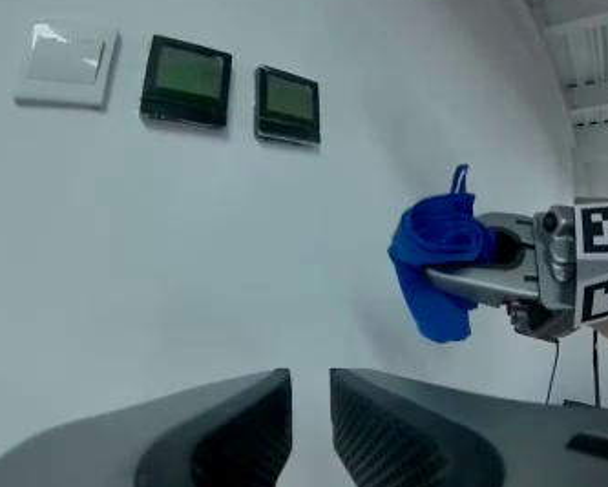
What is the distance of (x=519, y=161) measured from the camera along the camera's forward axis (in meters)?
0.81

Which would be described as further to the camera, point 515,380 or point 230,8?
point 515,380

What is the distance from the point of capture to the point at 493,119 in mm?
699

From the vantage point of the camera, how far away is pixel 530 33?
3.819 feet

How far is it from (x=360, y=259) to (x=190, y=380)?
260mm

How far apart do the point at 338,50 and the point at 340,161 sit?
0.18m

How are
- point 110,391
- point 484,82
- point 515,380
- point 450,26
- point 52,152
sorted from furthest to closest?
point 515,380
point 484,82
point 450,26
point 110,391
point 52,152

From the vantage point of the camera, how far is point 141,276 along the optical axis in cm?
23.2

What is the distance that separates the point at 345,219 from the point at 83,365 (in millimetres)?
338

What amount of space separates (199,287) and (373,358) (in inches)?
11.11

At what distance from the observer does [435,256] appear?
0.685ft

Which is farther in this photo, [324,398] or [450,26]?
[450,26]

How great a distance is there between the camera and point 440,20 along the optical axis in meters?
0.55

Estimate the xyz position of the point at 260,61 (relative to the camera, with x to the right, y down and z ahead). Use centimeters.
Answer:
(-5.2, -21.9, 29.0)

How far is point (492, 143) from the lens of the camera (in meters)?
0.68

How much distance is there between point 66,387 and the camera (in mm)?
189

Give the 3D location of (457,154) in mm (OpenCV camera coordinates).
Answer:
(339, -196, 545)

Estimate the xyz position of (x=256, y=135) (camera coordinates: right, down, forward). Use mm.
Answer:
(-53, -121, 292)

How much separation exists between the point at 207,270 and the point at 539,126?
60.10 inches

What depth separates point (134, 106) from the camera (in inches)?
8.62

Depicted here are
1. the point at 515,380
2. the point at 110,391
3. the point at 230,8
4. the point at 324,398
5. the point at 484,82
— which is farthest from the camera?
the point at 515,380

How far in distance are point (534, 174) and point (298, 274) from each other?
3.803 feet

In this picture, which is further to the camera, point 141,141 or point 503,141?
point 503,141
